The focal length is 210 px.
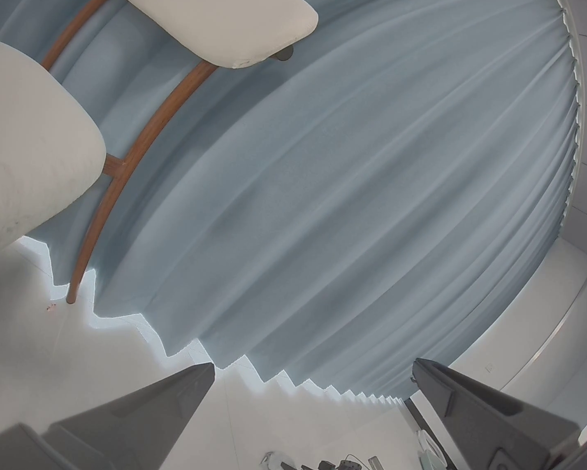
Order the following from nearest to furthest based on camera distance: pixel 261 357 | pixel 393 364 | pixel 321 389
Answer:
pixel 261 357 → pixel 321 389 → pixel 393 364

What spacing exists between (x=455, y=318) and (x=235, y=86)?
1.538 m

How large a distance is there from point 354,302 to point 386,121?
526mm

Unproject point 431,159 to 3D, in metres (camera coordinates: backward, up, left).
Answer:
(-0.500, 0.213, -0.367)

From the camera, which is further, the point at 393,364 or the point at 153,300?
the point at 393,364

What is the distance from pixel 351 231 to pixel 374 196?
11.0 centimetres

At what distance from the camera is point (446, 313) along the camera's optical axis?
961 millimetres

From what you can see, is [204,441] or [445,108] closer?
[204,441]

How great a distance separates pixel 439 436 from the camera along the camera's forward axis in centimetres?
130.0

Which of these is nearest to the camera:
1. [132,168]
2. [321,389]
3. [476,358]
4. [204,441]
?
[132,168]

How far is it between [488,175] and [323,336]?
2.715ft

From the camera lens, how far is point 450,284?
0.825 m

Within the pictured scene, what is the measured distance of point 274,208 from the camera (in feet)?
1.491

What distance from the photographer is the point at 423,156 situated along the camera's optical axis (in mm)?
508

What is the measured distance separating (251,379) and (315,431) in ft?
1.214

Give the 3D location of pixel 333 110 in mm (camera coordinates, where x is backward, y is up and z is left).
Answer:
(-449, 285, -86)

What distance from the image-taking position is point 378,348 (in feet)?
2.950

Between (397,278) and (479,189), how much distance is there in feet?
1.444

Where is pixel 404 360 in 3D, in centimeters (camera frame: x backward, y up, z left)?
(-109.7, -78.2, -70.3)

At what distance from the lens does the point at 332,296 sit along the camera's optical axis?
2.211ft

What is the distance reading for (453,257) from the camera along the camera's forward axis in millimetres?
710

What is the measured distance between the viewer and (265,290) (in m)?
0.576

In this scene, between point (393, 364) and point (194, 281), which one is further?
point (393, 364)
